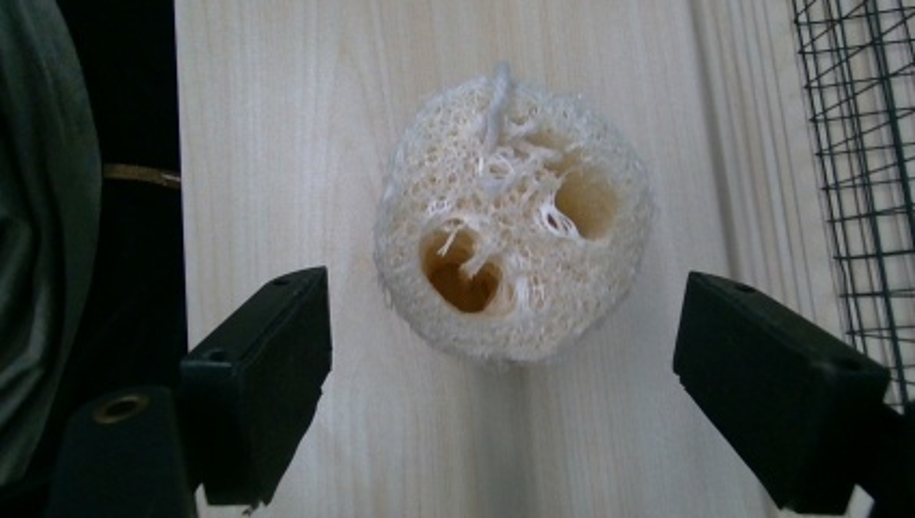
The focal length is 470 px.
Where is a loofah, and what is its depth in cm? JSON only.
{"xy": [512, 223], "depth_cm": 10.1}
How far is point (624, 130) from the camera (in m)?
0.182
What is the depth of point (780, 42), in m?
0.182
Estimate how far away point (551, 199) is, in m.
0.101
